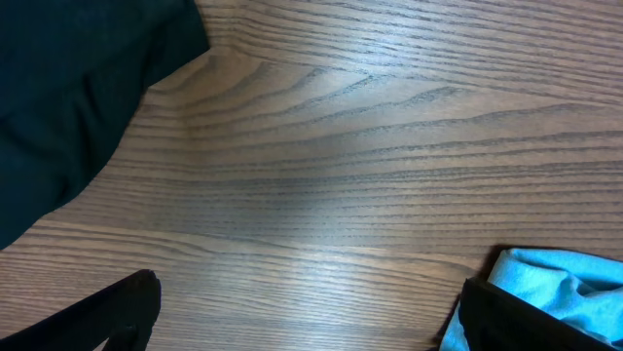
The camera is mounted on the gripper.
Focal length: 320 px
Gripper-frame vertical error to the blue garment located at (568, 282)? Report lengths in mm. 91 mm down
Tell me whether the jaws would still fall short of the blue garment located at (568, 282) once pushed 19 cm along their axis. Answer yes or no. No
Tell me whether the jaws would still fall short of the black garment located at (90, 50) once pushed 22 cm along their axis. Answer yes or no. No
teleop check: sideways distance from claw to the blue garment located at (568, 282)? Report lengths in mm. 180 mm to the right
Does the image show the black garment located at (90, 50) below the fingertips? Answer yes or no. No
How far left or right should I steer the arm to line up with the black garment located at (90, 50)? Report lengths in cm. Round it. 11 cm to the left
